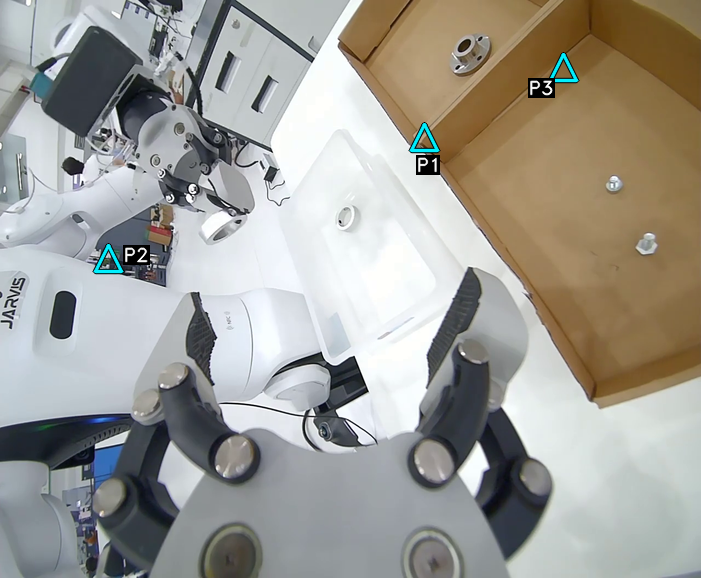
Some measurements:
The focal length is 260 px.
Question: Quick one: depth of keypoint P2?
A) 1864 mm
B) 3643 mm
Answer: B) 3643 mm

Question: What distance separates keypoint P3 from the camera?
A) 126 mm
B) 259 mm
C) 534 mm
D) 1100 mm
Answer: B) 259 mm

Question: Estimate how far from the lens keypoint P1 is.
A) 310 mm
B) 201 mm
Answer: A) 310 mm

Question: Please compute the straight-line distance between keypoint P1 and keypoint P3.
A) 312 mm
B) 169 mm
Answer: B) 169 mm

